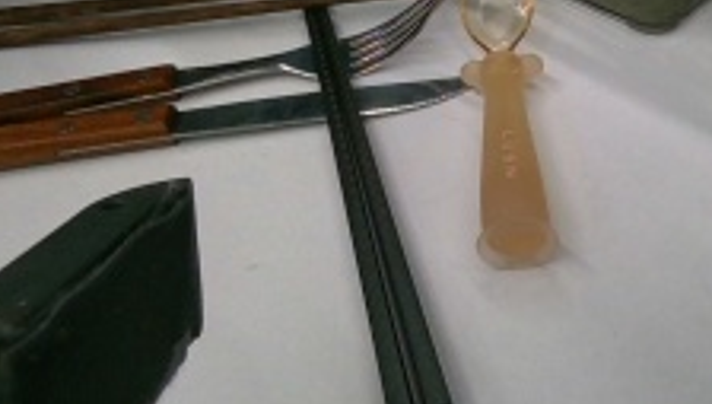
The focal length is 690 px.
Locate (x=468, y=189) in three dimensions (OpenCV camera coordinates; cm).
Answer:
(3.4, -0.4, 20.4)

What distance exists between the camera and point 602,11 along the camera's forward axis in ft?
0.794

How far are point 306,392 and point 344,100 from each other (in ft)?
0.327

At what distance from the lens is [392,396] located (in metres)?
0.163

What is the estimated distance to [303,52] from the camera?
0.261 meters

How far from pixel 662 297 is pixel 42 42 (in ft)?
0.894

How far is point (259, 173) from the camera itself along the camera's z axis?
0.750 ft

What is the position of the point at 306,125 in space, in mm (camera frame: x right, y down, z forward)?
(-16, -26, 238)

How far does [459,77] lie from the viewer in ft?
0.774

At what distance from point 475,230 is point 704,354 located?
0.222 ft

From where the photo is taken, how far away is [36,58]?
12.04 inches

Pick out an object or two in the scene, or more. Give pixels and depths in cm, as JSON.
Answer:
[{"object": "varnished wooden handle", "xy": [39, 106], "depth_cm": 26.4}, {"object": "translucent orange plastic spoon", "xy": [506, 128], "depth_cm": 20.0}]

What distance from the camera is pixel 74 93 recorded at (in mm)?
263

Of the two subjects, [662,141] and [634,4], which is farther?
[634,4]

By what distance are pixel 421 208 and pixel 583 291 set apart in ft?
0.176

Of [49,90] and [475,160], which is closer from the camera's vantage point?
[475,160]

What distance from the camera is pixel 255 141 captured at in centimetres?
23.9

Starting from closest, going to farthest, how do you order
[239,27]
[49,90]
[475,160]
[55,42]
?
[475,160] → [49,90] → [239,27] → [55,42]
